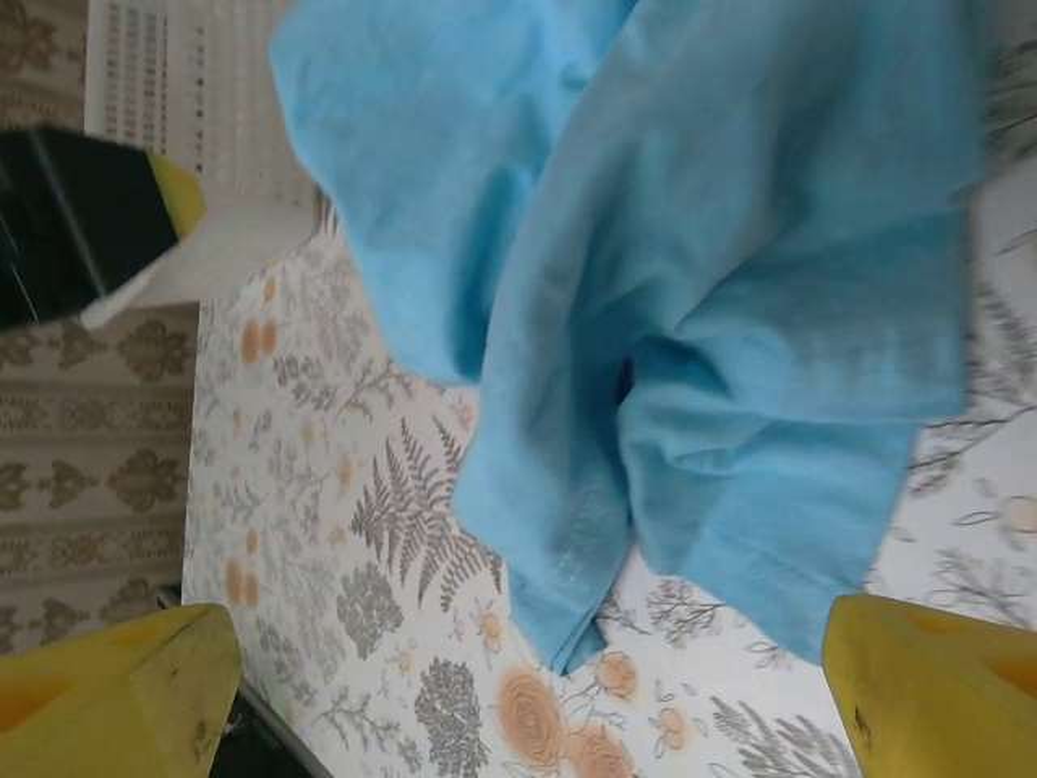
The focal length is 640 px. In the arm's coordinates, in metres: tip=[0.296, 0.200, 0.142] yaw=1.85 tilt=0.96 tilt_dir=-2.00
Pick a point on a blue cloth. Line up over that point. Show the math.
Blue cloth: at (689, 198)
Where the gripper would land: (855, 547)
Offset right in the image ≈ -0.003 m
Offset up in the image ≈ 0.084 m
Image right, in the arm's axes = (cos(yaw), sin(yaw)) = (cos(1.85), sin(1.85)) = (-0.276, 0.961)
Image up, in the arm's axes = (-sin(yaw), cos(yaw)) = (-0.961, -0.276)
Move = offset right × image right + offset up × image up = -0.003 × (-0.276, 0.961) + 0.084 × (-0.961, -0.276) = (-0.080, -0.026) m
New position = tip + move = (0.296, 0.200) + (-0.080, -0.026) = (0.216, 0.174) m
Distance to move = √((-0.080)² + (-0.026)²) = 0.084 m
Already lined up (within 0.02 m)? 0.084 ≥ 0.02, so no
